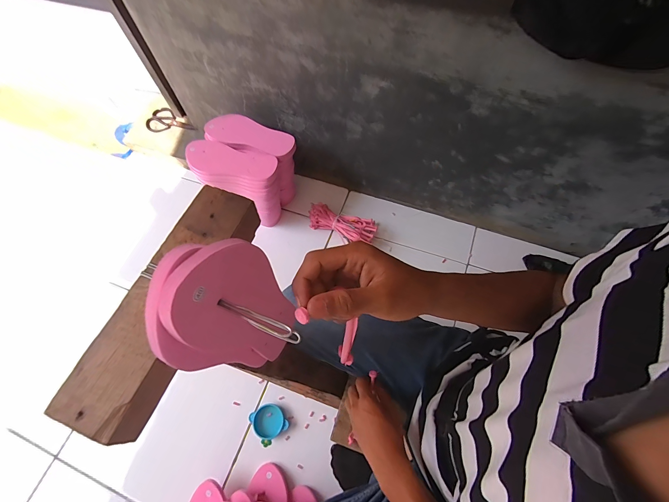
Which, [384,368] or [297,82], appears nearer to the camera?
[384,368]

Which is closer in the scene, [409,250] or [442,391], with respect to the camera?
[442,391]

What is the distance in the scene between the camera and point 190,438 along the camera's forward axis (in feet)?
2.340

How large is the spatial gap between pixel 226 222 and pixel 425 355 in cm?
37.9

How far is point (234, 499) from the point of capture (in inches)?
23.22

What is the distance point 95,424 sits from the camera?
20.9 centimetres

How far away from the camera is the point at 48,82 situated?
1.395 meters

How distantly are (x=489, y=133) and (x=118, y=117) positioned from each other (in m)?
1.384

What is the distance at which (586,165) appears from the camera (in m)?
0.606

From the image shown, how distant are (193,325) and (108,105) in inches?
57.52

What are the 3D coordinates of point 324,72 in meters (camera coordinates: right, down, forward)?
(-0.021, -0.382, 0.641)

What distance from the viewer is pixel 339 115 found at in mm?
725

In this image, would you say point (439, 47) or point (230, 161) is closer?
point (439, 47)

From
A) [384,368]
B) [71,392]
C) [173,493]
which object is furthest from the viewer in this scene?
[173,493]

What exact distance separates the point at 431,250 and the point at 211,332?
723 mm

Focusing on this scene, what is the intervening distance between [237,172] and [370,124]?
1.111ft

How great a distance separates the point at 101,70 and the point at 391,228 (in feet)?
4.523

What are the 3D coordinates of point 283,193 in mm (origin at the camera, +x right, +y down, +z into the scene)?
(-146, -165, 860)

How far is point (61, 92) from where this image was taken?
135.2 centimetres

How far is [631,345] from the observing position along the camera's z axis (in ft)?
0.625

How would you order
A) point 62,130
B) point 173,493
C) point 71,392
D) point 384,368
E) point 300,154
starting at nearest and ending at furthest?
point 71,392, point 384,368, point 173,493, point 300,154, point 62,130

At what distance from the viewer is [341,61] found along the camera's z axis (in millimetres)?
607

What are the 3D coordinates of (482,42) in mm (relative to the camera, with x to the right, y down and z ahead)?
(236, -334, 481)
